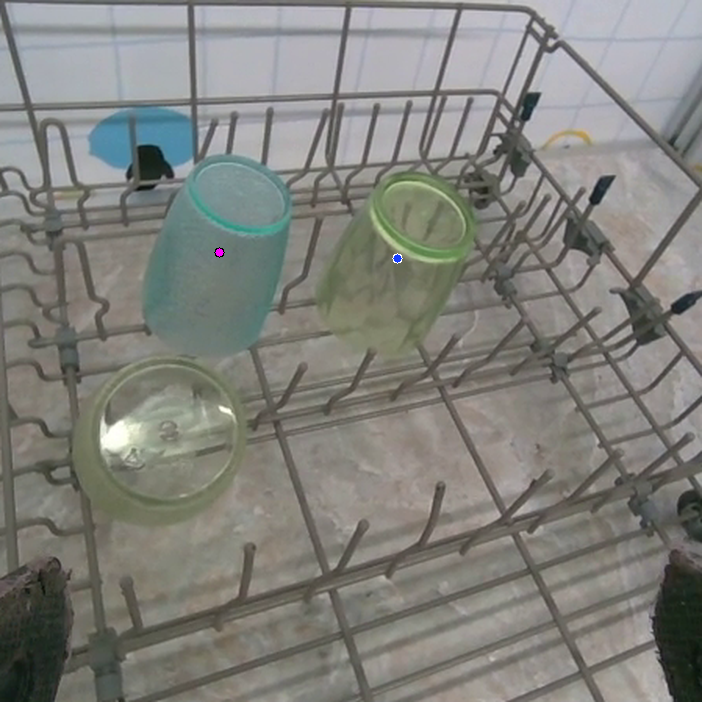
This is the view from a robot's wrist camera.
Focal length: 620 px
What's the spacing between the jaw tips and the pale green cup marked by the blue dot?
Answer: 25.7 centimeters
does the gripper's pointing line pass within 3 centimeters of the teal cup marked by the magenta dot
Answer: no
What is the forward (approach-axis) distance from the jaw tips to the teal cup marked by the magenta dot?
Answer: 22.9 centimeters
